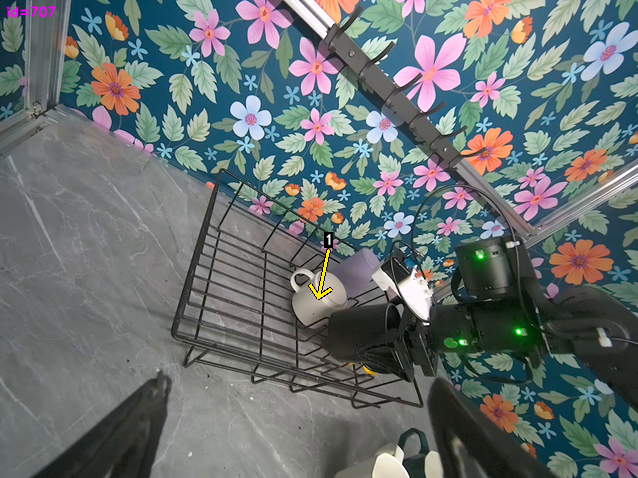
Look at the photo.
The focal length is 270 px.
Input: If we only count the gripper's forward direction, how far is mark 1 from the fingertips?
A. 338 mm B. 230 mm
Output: A. 338 mm
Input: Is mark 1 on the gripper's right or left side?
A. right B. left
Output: A. right
